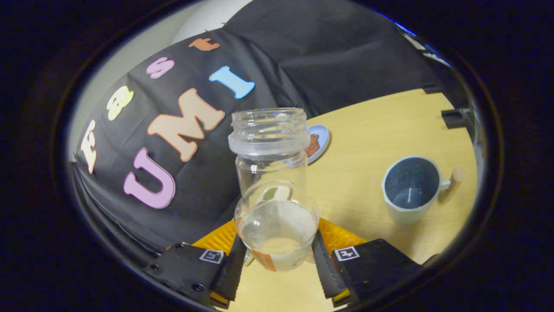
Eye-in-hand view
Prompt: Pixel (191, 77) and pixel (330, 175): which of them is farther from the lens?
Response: Pixel (191, 77).

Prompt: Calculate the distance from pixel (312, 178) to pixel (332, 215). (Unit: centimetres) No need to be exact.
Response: Straight line: 17 centimetres.

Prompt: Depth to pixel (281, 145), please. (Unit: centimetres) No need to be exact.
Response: About 7 centimetres from the camera.

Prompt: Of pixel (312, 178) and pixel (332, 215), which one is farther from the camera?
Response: Pixel (312, 178) sits farther back.

